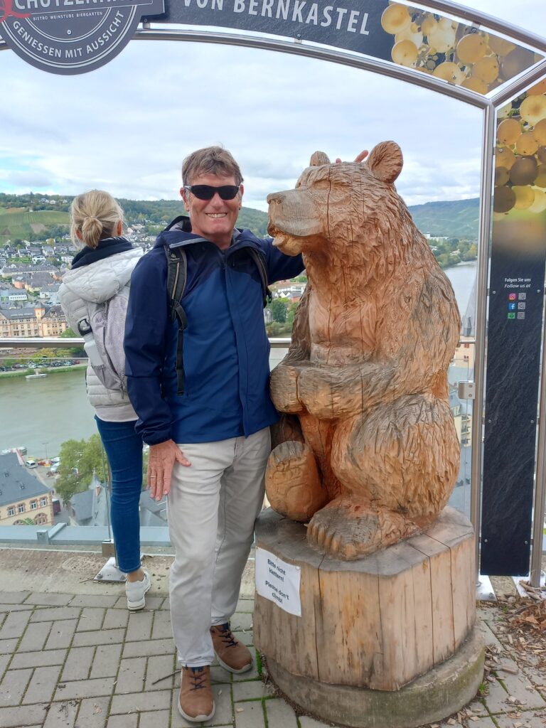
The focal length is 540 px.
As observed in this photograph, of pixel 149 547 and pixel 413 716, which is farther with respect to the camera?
pixel 149 547

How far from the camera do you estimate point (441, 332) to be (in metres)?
2.05

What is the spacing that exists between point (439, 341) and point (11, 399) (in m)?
2.70

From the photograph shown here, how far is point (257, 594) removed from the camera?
2316mm

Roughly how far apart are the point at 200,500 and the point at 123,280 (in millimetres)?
1149

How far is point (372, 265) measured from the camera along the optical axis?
2.01 meters

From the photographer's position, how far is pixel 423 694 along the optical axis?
6.82 feet

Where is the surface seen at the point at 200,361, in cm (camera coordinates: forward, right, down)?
(206, -28, -1)

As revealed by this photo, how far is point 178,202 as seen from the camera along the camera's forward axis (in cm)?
322

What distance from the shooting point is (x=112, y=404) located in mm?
2711

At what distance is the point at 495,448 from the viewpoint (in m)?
2.96

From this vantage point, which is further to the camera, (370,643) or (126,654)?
(126,654)

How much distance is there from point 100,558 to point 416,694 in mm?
2281

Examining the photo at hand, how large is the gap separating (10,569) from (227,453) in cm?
222

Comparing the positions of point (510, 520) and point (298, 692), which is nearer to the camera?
point (298, 692)

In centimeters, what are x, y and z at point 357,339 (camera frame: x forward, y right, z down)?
(212, 33, -10)

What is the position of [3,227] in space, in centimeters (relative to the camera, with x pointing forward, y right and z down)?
(333, -166, -84)

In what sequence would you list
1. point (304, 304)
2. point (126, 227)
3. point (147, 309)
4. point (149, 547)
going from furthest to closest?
point (149, 547)
point (126, 227)
point (304, 304)
point (147, 309)

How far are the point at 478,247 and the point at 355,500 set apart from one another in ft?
4.91

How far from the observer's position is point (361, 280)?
2039 millimetres

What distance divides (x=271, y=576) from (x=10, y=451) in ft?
7.18

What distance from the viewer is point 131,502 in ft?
9.64

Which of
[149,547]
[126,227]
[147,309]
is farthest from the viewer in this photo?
[149,547]
